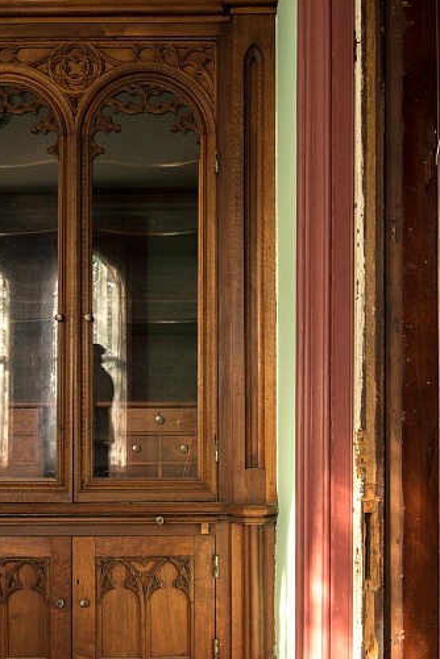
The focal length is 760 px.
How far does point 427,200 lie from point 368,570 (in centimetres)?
85

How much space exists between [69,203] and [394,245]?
4.70 feet

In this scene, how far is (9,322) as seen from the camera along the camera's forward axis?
2766 millimetres

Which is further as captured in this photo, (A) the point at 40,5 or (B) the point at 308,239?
(A) the point at 40,5

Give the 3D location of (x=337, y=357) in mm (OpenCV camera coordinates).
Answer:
(275, 69, 1767)

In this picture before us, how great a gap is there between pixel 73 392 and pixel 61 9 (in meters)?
1.35

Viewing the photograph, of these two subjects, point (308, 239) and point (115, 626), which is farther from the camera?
point (115, 626)

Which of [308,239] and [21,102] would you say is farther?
[21,102]

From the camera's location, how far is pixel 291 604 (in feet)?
7.02

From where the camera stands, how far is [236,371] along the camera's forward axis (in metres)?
2.66

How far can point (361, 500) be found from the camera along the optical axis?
1685 millimetres

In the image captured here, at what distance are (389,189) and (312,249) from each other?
0.23 meters

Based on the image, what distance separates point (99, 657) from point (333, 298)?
5.39ft

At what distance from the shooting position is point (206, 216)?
109 inches

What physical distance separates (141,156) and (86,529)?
136 centimetres

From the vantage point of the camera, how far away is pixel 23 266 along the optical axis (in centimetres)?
280

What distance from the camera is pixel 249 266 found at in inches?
107

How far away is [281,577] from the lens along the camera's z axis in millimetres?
2387

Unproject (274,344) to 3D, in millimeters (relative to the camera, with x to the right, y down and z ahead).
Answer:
(191, 57, 2645)

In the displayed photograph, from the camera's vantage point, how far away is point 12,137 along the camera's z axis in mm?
2865

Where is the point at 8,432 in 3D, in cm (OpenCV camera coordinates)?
(-75, 37, 272)
